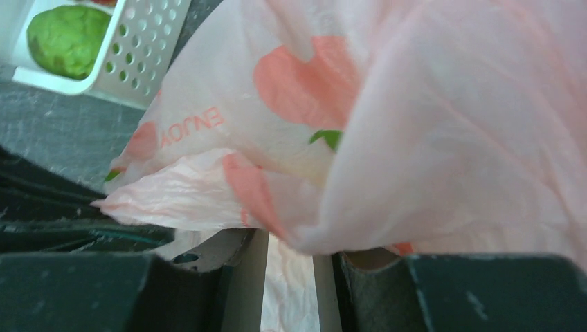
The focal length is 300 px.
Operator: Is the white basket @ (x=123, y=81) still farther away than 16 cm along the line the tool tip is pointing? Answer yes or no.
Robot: No
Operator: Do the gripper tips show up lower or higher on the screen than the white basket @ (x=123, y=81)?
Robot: Lower
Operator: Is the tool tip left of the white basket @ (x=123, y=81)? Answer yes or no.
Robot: No
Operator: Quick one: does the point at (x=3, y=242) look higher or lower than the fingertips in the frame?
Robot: Lower
